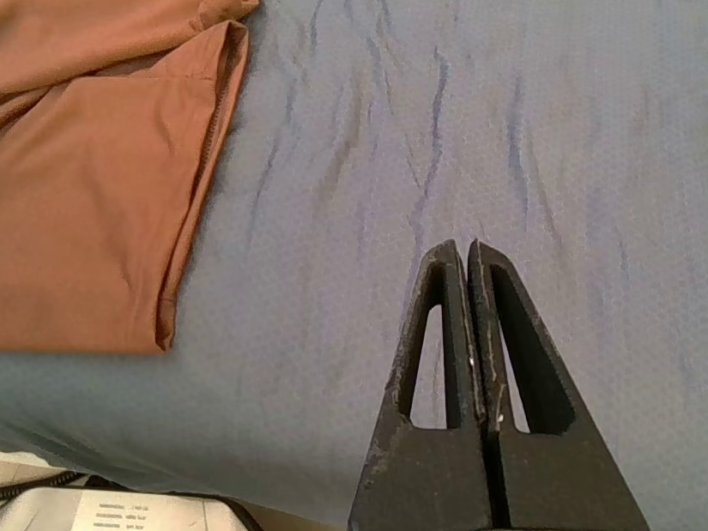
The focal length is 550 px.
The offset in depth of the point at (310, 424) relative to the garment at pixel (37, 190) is -9.9 cm.
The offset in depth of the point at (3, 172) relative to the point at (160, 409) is 8.2 cm.
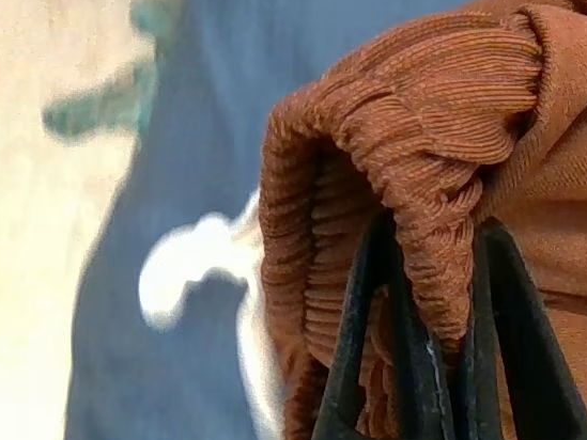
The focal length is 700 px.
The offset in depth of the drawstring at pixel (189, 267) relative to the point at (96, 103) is -58.9 cm.
